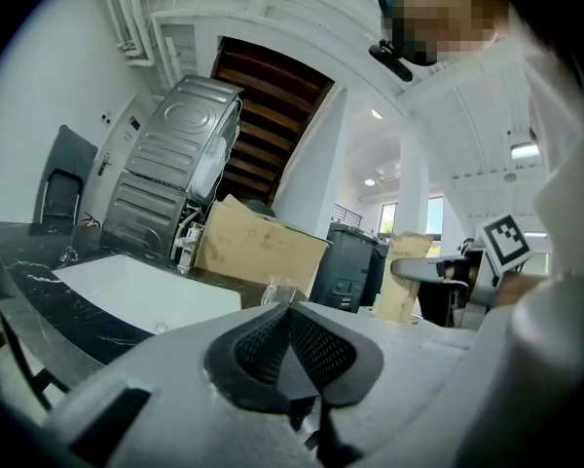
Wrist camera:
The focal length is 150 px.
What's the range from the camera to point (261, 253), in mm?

~598 mm

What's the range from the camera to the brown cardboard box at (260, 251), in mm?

~595 mm

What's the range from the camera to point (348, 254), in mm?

~1163 mm

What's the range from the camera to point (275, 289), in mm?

~376 mm

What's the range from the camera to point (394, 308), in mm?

~177 mm

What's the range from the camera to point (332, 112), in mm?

~1286 mm

